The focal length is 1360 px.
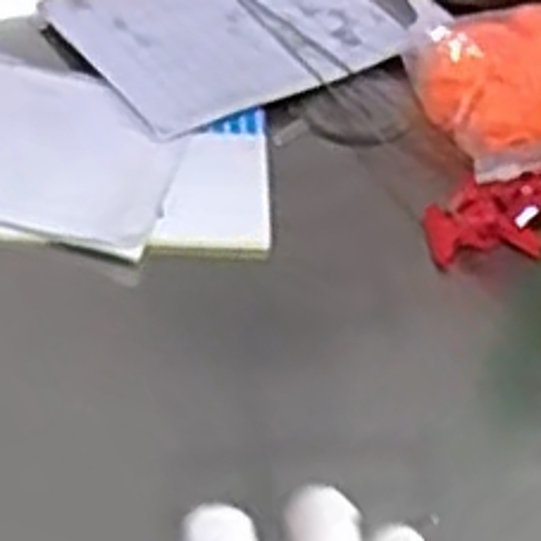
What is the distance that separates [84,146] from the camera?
71.9 centimetres

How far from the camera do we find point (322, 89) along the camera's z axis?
0.794 m

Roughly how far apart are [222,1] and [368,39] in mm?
90

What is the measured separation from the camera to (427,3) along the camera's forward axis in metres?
0.853

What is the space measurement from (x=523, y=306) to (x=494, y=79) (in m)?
0.124

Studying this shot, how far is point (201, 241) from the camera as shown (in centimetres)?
70.5

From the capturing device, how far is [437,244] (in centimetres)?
71.9

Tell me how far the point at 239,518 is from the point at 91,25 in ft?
1.522

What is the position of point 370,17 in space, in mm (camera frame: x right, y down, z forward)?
(59, -152, 844)

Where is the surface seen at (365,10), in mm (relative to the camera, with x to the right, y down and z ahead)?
(57, -157, 850)

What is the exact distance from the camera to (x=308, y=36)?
0.818m

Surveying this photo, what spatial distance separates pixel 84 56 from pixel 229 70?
86mm

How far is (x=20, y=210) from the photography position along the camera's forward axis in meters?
0.693

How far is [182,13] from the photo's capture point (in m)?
0.825

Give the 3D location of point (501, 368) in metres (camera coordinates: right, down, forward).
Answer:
(0.127, 0.054, 0.761)

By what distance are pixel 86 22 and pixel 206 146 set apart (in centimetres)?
13.2

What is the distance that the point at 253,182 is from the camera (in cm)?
74.6
